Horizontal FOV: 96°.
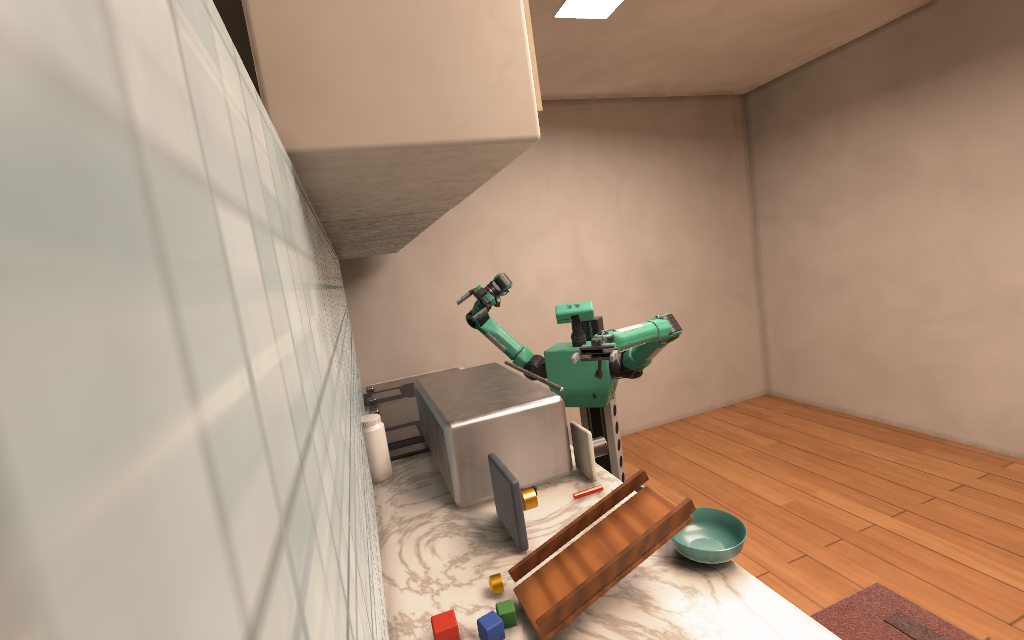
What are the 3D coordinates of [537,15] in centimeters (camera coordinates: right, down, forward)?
(12.8, -152.8, 233.3)

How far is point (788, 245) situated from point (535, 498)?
385.2 centimetres

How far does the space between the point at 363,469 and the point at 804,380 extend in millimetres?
4198

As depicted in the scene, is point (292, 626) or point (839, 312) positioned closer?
point (292, 626)

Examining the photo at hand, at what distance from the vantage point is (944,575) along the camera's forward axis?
2.01 m

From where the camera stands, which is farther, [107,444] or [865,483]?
[865,483]

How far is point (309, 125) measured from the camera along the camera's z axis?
0.64 m

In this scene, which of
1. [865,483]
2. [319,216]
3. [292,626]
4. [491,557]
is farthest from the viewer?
[865,483]

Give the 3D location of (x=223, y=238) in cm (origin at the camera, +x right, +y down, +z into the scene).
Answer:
(-13.1, -3.7, 21.1)

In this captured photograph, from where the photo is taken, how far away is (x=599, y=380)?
7.241 ft

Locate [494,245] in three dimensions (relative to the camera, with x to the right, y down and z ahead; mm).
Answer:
(-133, -565, 3530)

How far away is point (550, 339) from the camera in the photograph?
12.242 ft

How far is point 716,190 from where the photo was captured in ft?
13.66

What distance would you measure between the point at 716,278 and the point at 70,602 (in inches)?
181.04

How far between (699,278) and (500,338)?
2524 mm

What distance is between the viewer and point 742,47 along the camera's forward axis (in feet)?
10.23

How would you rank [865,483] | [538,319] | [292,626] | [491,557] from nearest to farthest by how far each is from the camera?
[292,626] < [491,557] < [865,483] < [538,319]

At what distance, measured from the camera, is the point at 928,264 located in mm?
3083

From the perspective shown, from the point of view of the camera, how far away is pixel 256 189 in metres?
0.33

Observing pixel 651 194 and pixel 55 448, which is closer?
pixel 55 448

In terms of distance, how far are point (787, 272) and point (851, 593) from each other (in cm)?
280.2

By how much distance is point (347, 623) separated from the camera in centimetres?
37.8

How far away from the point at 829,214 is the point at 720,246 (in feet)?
2.77
